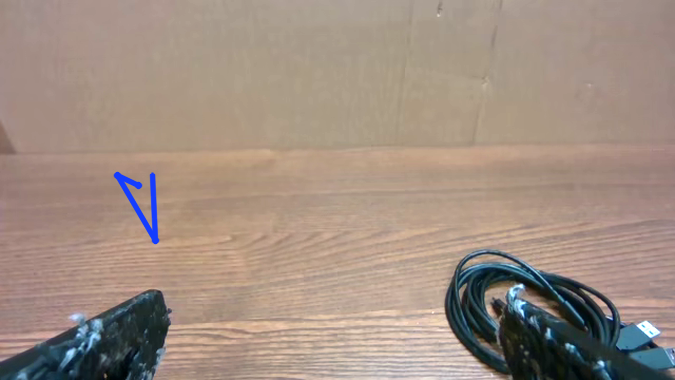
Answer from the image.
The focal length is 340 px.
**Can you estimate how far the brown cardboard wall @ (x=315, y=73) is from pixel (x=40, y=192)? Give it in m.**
0.440 m or so.

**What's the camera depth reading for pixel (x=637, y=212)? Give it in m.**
Looks like 0.449 m.

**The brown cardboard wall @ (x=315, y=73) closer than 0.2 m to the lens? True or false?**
false

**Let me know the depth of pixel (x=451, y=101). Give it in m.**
0.606 m or so.

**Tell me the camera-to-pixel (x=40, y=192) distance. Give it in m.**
Pixel (x=40, y=192) sits about 0.479 m away.

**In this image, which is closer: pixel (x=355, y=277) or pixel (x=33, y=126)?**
I'd say pixel (x=355, y=277).

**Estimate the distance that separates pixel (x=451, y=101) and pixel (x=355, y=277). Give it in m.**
Around 0.403 m, point to point.

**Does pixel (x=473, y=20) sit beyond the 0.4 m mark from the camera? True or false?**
true

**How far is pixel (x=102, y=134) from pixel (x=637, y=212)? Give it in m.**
About 0.826 m.

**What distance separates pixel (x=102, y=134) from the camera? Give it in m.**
0.588 m from the camera.

